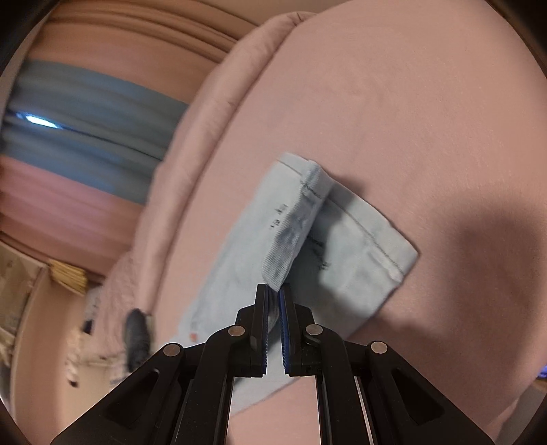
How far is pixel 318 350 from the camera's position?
0.193ft

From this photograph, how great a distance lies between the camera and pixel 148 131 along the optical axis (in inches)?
41.01

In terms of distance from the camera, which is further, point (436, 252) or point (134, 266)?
point (134, 266)

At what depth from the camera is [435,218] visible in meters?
0.08

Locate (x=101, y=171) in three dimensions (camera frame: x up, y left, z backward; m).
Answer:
(0.407, 1.165, -1.019)

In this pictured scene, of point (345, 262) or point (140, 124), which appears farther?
point (140, 124)

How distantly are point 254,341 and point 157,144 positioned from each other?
140.2 cm

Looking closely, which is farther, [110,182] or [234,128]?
[110,182]

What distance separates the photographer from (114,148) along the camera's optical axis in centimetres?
99.2

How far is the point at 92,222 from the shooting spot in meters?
1.13

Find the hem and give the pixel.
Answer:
[293,236]

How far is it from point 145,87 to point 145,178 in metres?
0.61

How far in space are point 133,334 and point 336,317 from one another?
2.585ft

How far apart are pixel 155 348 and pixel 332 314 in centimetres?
71.8

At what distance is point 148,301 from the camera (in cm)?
66.7

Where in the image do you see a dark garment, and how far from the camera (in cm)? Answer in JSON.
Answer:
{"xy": [136, 335], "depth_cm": 57.0}

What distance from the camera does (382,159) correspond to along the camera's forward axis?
11.3 centimetres

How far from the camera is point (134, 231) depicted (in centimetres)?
131.4

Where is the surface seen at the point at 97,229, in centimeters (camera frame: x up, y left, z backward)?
(1.6, 131.9, -116.7)
